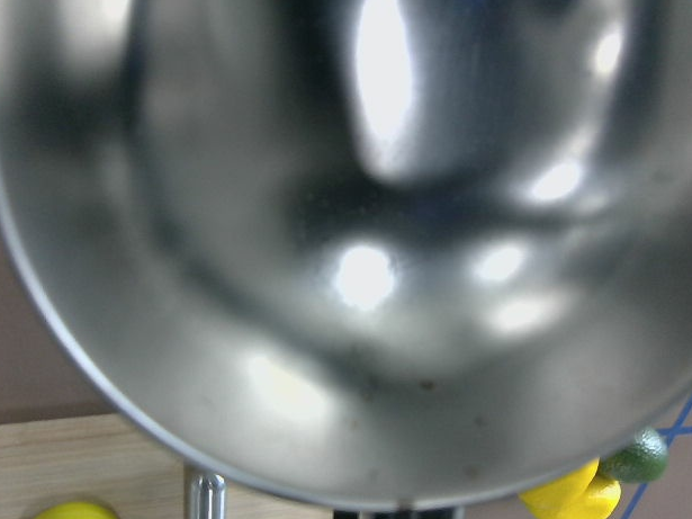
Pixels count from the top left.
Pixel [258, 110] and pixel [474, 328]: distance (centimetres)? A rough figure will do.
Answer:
9cm
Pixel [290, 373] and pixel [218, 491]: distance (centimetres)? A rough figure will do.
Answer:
24cm
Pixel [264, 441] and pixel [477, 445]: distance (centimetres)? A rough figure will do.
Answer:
5cm
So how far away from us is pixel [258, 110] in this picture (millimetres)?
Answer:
148mm
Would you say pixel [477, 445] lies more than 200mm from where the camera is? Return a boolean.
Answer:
False
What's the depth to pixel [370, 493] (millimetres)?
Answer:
105mm
